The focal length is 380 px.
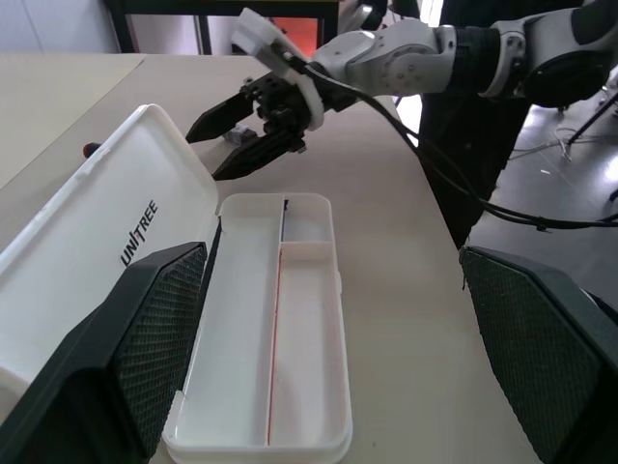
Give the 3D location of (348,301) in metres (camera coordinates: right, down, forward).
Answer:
(0.026, 0.043, 0.245)

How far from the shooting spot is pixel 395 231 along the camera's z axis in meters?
0.304

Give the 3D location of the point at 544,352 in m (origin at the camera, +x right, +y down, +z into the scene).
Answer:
(0.043, 0.021, 0.068)

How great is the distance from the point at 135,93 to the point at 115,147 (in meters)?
0.399

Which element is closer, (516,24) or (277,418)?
(277,418)

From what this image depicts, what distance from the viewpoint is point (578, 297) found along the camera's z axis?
67mm

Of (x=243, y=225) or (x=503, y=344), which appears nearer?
(x=503, y=344)

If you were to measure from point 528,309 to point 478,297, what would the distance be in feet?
0.070

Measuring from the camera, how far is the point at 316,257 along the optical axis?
273 millimetres

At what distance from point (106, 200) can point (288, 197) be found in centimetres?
15.5

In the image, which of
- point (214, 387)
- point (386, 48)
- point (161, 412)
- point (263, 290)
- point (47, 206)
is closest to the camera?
point (161, 412)

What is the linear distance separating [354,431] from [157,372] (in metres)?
0.141

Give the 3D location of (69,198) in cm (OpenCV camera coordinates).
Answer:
(-10.2, -1.5, 16.3)

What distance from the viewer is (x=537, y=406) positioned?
0.228 ft

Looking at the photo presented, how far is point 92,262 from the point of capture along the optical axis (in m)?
0.166

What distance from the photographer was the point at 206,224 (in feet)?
0.879

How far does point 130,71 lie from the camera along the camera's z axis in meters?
0.620

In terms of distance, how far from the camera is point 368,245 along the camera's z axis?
0.290 meters

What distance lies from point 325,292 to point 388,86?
198 millimetres

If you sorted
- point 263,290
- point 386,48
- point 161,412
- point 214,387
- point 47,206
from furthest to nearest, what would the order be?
point 386,48 > point 263,290 > point 214,387 > point 47,206 > point 161,412

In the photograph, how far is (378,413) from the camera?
0.189 metres

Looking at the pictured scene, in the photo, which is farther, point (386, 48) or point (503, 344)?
point (386, 48)

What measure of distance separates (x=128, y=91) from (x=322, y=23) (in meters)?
0.747
